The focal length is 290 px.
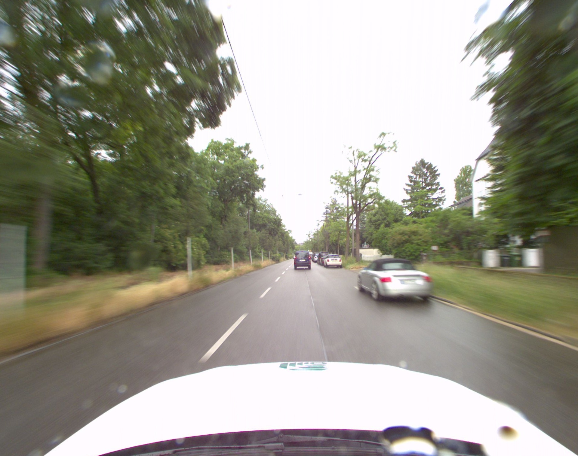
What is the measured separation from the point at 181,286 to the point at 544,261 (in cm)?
1388

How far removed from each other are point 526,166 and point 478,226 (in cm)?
1454

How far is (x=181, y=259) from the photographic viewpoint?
85.6 ft

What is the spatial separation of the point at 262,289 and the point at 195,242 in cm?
1907

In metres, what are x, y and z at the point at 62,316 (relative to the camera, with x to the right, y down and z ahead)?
(-5.03, 1.96, 6.55)

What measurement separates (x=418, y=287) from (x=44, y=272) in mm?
15845

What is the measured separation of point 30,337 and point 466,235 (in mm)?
29348

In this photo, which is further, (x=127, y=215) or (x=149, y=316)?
(x=127, y=215)

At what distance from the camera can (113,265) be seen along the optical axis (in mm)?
21269

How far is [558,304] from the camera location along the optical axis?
5462mm

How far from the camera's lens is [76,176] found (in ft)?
22.7

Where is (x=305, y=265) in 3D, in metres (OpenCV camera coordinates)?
(1.56, 3.50, 27.19)

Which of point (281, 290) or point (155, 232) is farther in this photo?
point (155, 232)

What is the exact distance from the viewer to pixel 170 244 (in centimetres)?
2605

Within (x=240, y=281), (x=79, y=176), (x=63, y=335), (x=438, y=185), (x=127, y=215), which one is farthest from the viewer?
(x=438, y=185)

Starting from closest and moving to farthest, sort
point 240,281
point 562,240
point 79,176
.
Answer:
1. point 79,176
2. point 562,240
3. point 240,281

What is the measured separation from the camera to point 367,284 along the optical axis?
1049 centimetres

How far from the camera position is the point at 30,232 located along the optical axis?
630 inches

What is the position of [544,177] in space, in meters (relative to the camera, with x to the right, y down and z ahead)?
(8.34, -1.61, 9.38)

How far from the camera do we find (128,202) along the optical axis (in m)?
22.0

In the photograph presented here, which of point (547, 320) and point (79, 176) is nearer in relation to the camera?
point (547, 320)

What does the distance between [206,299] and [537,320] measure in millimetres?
9280

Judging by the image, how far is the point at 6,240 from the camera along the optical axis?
14.5 metres
